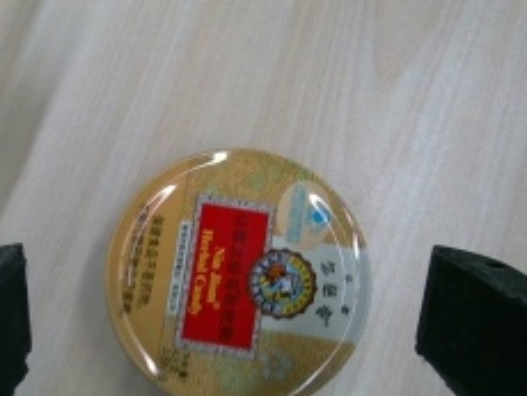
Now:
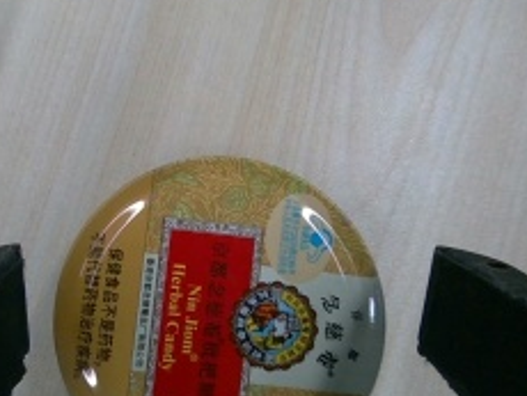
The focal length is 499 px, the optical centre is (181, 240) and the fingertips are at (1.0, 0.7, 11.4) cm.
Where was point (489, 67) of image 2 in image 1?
[461, 98]
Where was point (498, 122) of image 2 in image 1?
[468, 142]
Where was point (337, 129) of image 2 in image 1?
[337, 139]
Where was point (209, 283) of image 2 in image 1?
[231, 246]
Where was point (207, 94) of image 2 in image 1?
[232, 106]
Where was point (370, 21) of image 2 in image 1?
[365, 56]
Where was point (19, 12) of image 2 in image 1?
[81, 35]
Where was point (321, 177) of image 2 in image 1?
[323, 177]
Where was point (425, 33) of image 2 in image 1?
[409, 68]
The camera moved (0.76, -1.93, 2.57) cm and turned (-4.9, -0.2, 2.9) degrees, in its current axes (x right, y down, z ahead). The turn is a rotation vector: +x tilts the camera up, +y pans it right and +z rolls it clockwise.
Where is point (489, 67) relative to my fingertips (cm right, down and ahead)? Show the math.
In image 1: (461, 98)
Lens distortion: small
Corrected for the turn = (461, 98) rotated by (4.9, 0.2, -2.9) degrees = (463, 36)
Shift in y = 36 − 67 = -31 px
Pixels from centre = 36 − 240 = -204 px
Depth = (focal length × move down − pixels from centre × move ahead) ÷ shift = (499 × (-1.93) − (-204) × 2.57) ÷ (-31) = (-963.07 − (-524.28)) ÷ (-31) = -438.79 ÷ (-31) = 14.2 cm
Right of the camera ≈ 8.9 cm
Down from the camera ≈ -5.0 cm
From the fingertips = (right, down, depth) − fingertips = (8.9, -5.0, 14.2) − (1.0, 0.7, 11.4) = (7.9, -5.7, 2.8) cm
Is that point where the fingertips would close? no
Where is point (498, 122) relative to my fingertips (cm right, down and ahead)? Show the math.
In image 1: (468, 142)
Lens distortion: small
Corrected for the turn = (468, 142) rotated by (4.9, 0.2, -2.9) degrees = (470, 82)
Shift in y = 82 − 122 = -40 px
Pixels from centre = 82 − 240 = -158 px
Depth = (focal length × move down − pixels from centre × move ahead) ÷ shift = (499 × (-1.93) − (-158) × 2.57) ÷ (-40) = (-963.07 − (-406.06)) ÷ (-40) = -557.01 ÷ (-40) = 13.9 cm
Right of the camera = (x − centre x) × depth ÷ focal length = (498 − 181) × 13.9 ÷ 499 = 8.8 cm
Down from the camera = (y − centre y) × depth ÷ focal length = (122 − 240) × 13.9 ÷ 499 = -3.3 cm
From the fingertips = (right, down, depth) − fingertips = (8.8, -3.3, 13.9) − (1.0, 0.7, 11.4) = (7.8, -4.0, 2.5) cm
Is that point where the fingertips would close? no
